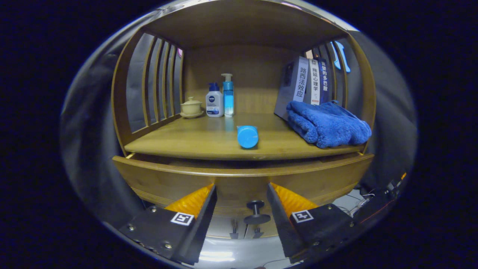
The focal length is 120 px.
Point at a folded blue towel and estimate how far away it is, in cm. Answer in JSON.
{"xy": [328, 125], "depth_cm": 16.5}
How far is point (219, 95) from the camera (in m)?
0.390
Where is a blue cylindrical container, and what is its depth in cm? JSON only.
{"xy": [247, 136], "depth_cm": 17.6}
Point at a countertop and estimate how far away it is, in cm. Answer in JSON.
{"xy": [209, 144], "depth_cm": 19.9}
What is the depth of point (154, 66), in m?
0.222
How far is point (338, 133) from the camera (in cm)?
16.1
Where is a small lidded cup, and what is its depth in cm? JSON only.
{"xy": [191, 107], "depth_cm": 39.0}
